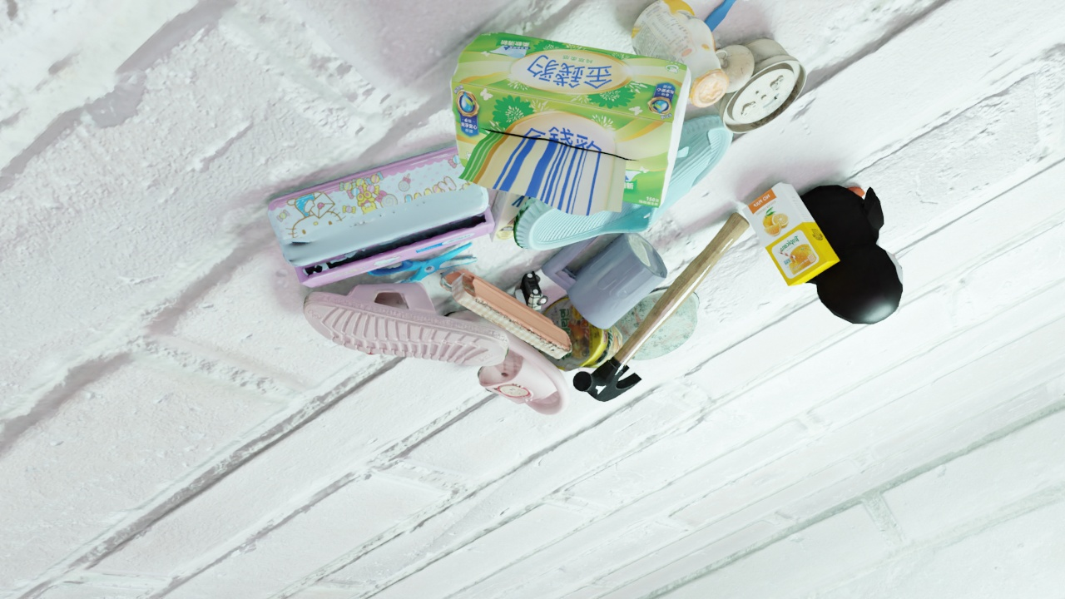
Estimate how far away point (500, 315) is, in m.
0.899
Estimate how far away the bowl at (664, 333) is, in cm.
114.5
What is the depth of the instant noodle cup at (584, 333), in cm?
106.0
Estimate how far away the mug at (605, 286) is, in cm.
95.6
